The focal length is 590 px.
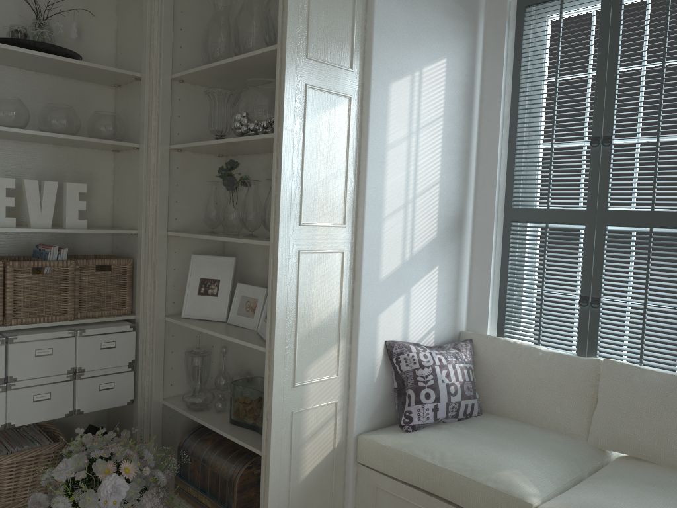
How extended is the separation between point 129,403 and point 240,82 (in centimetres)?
160

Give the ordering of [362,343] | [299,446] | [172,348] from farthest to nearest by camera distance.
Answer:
[172,348]
[362,343]
[299,446]

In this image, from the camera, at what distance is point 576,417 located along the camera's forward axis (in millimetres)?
2393

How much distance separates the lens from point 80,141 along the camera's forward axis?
8.59ft

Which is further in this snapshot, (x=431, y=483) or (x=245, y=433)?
(x=245, y=433)

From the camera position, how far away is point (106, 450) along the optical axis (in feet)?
7.21

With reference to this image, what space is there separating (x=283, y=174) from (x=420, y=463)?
1.18 m

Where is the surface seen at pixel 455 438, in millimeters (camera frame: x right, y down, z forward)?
(464, 731, 2319)

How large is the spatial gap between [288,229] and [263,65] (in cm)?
76

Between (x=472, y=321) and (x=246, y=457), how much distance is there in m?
1.26

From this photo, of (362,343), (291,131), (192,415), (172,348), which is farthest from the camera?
(172,348)

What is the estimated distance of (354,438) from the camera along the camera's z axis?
2408 millimetres

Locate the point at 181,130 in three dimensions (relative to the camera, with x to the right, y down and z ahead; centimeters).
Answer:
(-76, -59, 282)

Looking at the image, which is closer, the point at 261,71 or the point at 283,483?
the point at 283,483

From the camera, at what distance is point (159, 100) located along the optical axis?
2.72m

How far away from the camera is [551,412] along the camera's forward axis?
8.04 feet

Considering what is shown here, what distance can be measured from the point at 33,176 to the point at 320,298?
1.55 m

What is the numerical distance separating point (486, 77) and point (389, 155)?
798mm

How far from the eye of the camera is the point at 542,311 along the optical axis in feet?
8.65

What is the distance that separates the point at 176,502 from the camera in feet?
8.65

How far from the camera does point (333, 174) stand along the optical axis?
2.27 metres

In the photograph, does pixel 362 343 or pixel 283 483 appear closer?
pixel 283 483

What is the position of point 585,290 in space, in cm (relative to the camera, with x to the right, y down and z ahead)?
(105, 15, 249)
